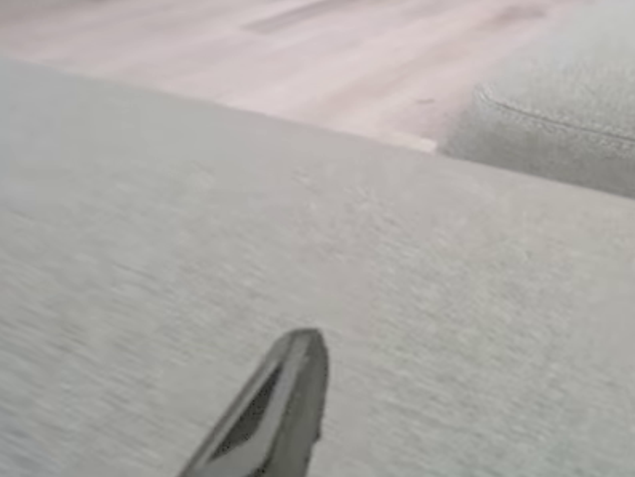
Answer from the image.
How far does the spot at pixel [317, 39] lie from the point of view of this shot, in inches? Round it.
68 inches or so.

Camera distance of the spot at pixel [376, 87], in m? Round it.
It's 1.45 metres away.

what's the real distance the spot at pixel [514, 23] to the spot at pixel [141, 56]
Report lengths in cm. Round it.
That's roughly 82 centimetres.

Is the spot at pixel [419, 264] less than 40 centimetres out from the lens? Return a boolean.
True

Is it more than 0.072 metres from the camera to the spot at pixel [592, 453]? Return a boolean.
True

